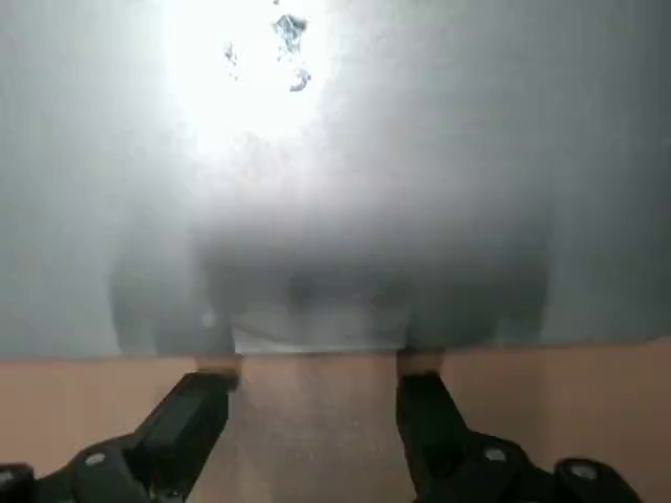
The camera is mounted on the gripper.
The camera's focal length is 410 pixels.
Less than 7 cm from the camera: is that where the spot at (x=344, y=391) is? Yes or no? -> no
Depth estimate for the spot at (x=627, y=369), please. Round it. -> approximately 16 cm
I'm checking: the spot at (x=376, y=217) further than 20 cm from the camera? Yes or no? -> no
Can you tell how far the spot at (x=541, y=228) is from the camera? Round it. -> approximately 15 cm
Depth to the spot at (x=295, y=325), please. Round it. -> approximately 16 cm
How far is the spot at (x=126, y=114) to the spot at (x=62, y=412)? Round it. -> approximately 12 cm
